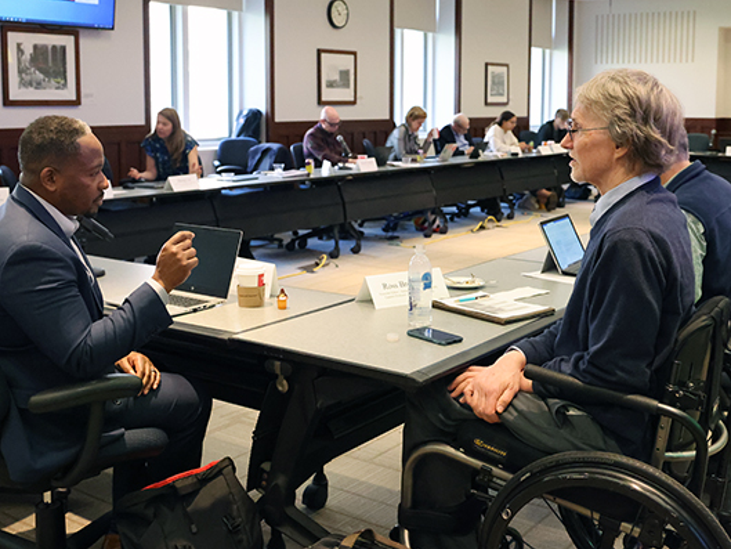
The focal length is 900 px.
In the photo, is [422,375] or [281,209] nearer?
[422,375]

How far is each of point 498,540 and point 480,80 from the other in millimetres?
12737

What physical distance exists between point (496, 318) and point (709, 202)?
698mm

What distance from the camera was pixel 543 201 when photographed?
11.4m

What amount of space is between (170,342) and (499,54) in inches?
493

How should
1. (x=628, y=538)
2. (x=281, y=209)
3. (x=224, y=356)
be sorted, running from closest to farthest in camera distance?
(x=628, y=538) < (x=224, y=356) < (x=281, y=209)

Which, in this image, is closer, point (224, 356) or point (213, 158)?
point (224, 356)

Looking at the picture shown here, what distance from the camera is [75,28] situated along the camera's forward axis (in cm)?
806

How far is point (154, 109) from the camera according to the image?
9.41 metres

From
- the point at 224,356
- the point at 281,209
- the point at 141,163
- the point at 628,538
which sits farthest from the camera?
the point at 141,163

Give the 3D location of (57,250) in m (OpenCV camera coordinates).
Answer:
(-0.75, -0.06, 2.13)

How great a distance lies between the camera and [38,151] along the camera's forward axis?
2.23 meters

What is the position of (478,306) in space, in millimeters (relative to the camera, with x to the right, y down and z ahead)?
(340, 95, 2726)

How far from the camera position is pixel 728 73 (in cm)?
1673

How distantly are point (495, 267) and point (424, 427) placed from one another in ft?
4.43

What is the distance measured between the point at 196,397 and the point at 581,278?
110 centimetres

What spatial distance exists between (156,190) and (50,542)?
4255 millimetres

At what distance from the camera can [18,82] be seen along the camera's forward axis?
7769 mm

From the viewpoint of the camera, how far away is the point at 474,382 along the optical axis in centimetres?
218

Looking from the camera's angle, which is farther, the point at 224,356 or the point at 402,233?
the point at 402,233

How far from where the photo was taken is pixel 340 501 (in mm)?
3038

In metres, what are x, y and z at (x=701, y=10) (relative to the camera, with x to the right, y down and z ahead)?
(5.91, -4.66, 16.10)

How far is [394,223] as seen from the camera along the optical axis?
926 cm
